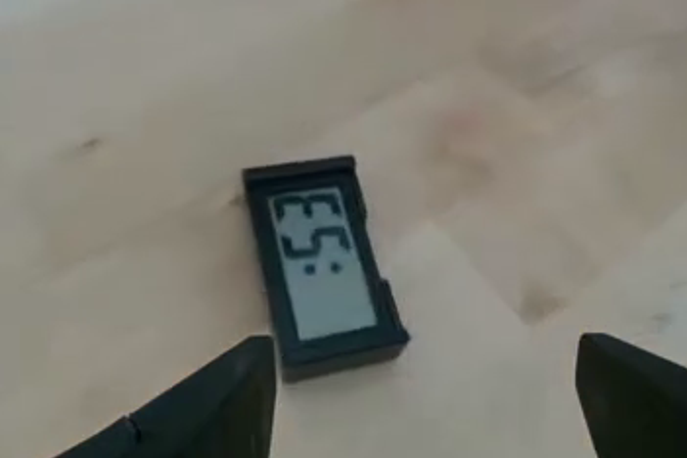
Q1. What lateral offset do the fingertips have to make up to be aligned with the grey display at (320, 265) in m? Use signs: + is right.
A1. -0.023

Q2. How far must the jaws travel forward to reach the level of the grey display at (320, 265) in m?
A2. 0.070

